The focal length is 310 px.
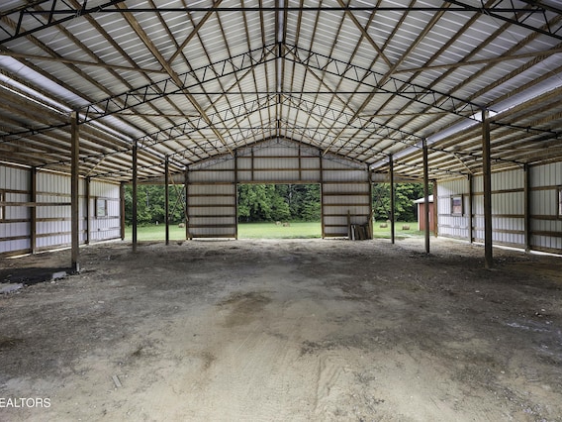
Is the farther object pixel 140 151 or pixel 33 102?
pixel 140 151

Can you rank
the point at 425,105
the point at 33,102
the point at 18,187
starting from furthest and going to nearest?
the point at 18,187, the point at 425,105, the point at 33,102

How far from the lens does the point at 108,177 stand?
69.5 ft

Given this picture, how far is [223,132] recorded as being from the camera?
18073 mm

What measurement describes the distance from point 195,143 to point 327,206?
33.1ft

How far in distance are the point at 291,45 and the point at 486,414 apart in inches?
445

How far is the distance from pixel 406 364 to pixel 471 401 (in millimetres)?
833

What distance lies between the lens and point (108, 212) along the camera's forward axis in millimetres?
22079

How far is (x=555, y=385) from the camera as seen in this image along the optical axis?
342 cm

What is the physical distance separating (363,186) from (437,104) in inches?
441

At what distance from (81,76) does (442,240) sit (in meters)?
21.1

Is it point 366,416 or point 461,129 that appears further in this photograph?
point 461,129

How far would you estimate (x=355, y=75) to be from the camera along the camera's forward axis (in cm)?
1129

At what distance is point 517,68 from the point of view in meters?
8.02

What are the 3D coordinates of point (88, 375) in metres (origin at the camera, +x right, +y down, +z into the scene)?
(-2.28, 1.95, 3.62)

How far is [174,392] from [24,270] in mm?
9173

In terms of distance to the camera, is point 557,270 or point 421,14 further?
point 557,270

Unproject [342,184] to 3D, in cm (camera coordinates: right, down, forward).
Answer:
(448, -190, 2220)

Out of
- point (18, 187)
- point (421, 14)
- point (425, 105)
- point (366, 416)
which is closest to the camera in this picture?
point (366, 416)

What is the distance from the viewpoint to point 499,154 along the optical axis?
1439 cm

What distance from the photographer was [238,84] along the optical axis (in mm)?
13411

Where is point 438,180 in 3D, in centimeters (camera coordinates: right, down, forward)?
(1170, -224, 2278)

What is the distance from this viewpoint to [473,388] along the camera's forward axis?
3.35 metres
